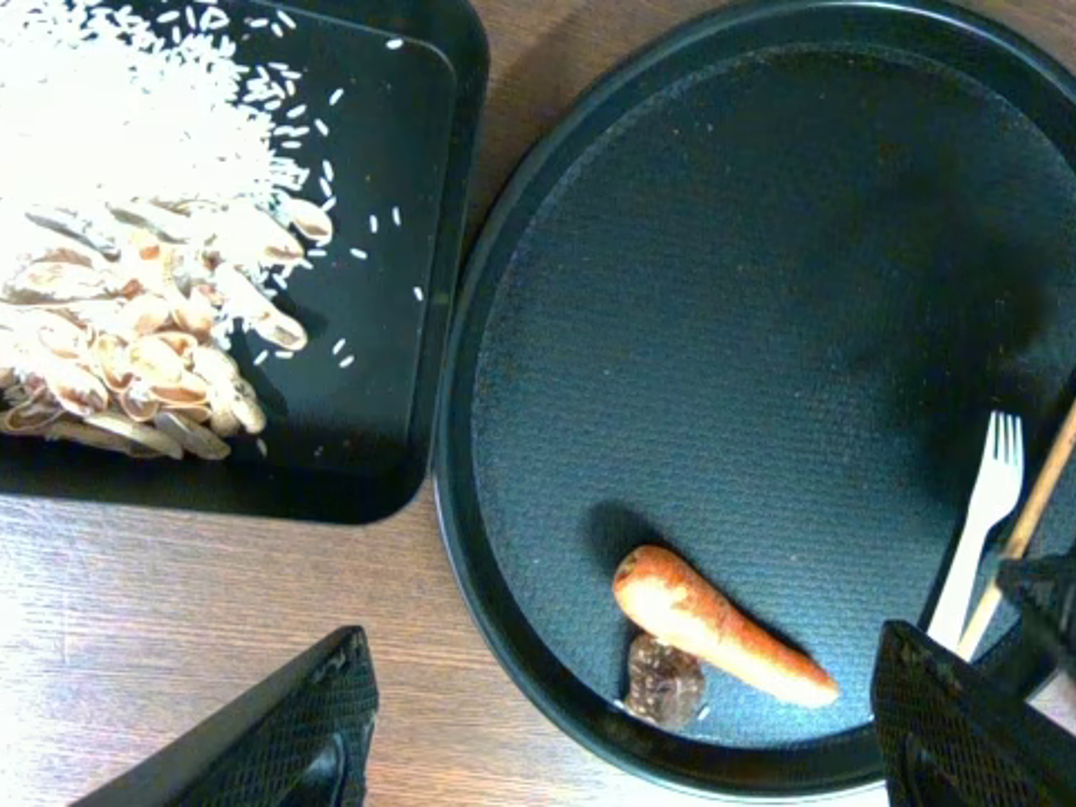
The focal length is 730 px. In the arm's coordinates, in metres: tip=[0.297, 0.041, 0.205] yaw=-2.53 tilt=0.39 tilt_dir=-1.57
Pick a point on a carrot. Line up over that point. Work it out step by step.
Carrot: at (720, 633)
Spot straight below the gripper: (514, 416)
Gap right in the picture ~ 0.089 m
Gap up in the picture ~ -0.099 m
Picture right, in the arm's axes = (cos(yaw), sin(yaw)) = (cos(-2.53), sin(-2.53)) = (-0.819, -0.574)
Picture up, in the arm's axes = (-sin(yaw), cos(yaw)) = (0.574, -0.819)
Move = gap right * picture right + gap up * picture up = 0.089 * (-0.819, -0.574) + (-0.099) * (0.574, -0.819) = (-0.130, 0.030) m
Target = tip + move = (0.297, 0.041) + (-0.130, 0.030) = (0.167, 0.071) m
Distance to move = sqrt((-0.130)**2 + 0.030**2) = 0.133 m
Lined up already (within 0.02 m)? 0.133 >= 0.02, so no
